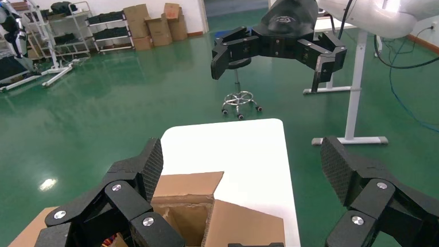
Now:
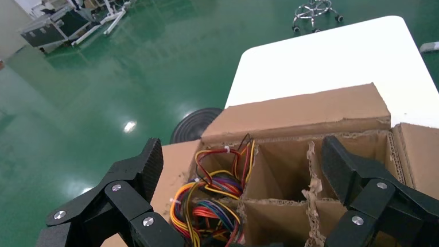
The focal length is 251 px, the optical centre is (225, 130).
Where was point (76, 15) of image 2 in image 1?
[15, 62]
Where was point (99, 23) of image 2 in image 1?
[40, 73]
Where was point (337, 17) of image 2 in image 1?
[257, 107]
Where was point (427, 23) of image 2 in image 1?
[319, 122]
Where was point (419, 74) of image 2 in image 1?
[282, 165]
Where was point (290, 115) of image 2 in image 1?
[161, 188]
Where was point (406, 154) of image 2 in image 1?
[210, 218]
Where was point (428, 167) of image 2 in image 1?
[219, 227]
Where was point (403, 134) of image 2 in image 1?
[213, 207]
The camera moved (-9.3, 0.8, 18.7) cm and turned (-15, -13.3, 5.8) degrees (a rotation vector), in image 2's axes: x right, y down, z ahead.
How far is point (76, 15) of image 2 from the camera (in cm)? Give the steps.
Same point in image 1: (15, 62)
Lens distortion: small
With the camera's turn undone = (15, 62) rotated by (15, 13.3, -5.8) degrees = (78, 20)
Parallax in y = 20 - 15 = 5 px, too small to triangulate
Depth ≈ 456.2 cm
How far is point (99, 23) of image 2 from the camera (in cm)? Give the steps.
Same point in image 1: (40, 73)
Lens distortion: small
With the camera's turn undone = (40, 73) rotated by (15, 13.3, -5.8) degrees = (100, 27)
Parallax in y = 27 - 23 = 4 px, too small to triangulate
Depth ≈ 470.7 cm
